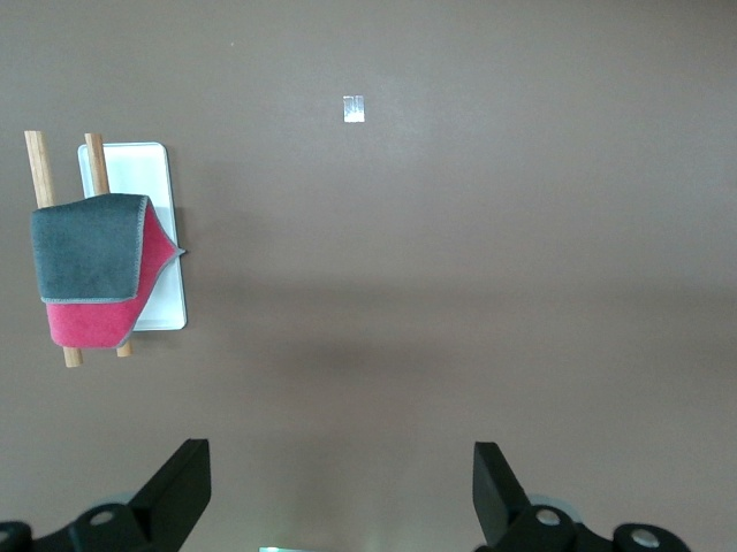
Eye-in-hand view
point-to-point distance point 297,342–point 633,373 (cm) = 46.3
true distance point 112,116 to point 205,60 (cm) = 13.5
camera depth of point 297,342 (cm) = 60.0
distance camera to point 589,327 (cm) = 59.7
direct distance point 589,327–point 20,40 (cm) = 78.7
point 633,373 depth value (cm) = 61.1
depth at point 20,40 (cm) = 52.2
